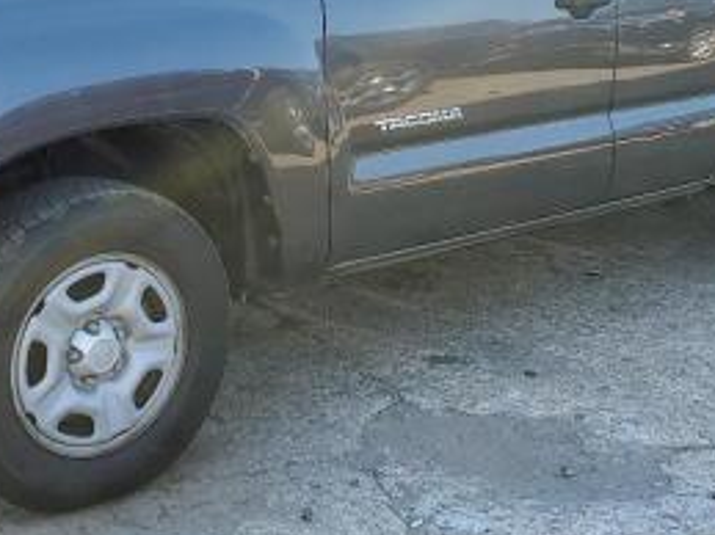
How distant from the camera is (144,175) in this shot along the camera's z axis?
3334 millimetres

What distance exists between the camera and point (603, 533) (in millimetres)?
3245

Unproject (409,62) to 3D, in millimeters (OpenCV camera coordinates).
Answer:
(137, -539, 3548)

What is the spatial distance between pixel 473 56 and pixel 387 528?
1298mm

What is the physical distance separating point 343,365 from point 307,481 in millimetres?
819

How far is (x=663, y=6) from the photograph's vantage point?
430cm

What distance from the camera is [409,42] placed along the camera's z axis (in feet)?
11.6

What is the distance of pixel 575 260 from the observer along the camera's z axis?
5.41 metres

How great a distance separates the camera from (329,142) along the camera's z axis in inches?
134

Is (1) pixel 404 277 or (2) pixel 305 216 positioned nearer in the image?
(2) pixel 305 216

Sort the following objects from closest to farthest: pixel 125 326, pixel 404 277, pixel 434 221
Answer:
pixel 125 326 → pixel 434 221 → pixel 404 277

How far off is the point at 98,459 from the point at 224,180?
759 millimetres

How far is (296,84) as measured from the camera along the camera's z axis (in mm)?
3305

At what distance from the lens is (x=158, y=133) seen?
128 inches

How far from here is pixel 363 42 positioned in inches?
135

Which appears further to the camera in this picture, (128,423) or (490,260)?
(490,260)

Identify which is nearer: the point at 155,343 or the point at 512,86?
the point at 155,343

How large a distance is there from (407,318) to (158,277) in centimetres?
165

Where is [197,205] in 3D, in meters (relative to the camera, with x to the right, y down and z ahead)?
(-0.41, -0.16, 3.47)

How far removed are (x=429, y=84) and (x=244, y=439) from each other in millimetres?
1070

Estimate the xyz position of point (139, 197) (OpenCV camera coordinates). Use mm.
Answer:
(-494, -159, 3056)

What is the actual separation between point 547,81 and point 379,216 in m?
0.73

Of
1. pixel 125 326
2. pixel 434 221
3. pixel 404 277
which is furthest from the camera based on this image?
pixel 404 277
